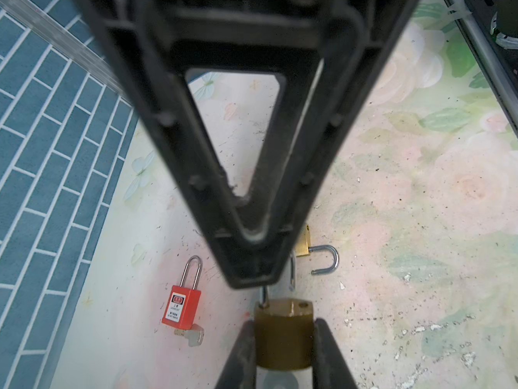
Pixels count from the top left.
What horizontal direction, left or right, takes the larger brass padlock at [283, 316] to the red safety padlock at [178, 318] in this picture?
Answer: Left
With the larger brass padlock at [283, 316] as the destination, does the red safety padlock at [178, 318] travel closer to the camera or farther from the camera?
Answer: Closer
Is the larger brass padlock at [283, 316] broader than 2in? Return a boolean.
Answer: False
